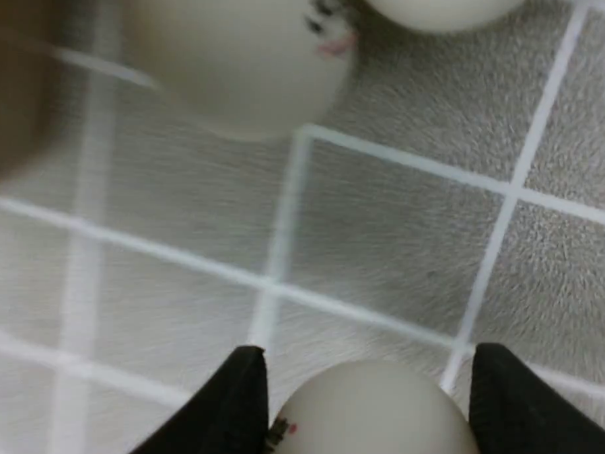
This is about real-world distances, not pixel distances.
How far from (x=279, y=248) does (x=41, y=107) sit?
6.6cm

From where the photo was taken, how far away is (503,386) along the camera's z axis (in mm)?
93

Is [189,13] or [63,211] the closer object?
[189,13]

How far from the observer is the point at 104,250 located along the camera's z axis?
15.7cm

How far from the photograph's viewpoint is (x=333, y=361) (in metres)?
0.152

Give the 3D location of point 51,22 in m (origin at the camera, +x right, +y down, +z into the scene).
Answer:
(-0.057, -0.047, 0.143)

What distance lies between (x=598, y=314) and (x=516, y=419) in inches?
2.35

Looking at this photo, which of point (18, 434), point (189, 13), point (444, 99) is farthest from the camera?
point (18, 434)

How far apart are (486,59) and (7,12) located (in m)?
0.110

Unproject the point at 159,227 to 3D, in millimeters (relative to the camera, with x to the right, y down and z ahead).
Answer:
(-35, 0, 152)

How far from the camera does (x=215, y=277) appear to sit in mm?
153

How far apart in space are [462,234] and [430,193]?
0.039 feet

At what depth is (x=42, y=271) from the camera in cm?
16.3

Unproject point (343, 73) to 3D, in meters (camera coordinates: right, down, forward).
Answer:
(0.007, -0.027, 0.105)

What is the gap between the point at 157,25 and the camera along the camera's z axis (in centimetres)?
10.2

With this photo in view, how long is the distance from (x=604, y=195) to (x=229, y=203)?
0.086 meters

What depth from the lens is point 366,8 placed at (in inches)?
5.02

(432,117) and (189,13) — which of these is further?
(432,117)

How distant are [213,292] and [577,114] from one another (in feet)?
0.312

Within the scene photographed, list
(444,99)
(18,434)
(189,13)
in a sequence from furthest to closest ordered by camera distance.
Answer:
(18,434)
(444,99)
(189,13)

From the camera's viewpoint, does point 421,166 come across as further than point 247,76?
Yes

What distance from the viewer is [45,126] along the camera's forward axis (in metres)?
0.151

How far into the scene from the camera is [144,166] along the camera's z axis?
14.8cm
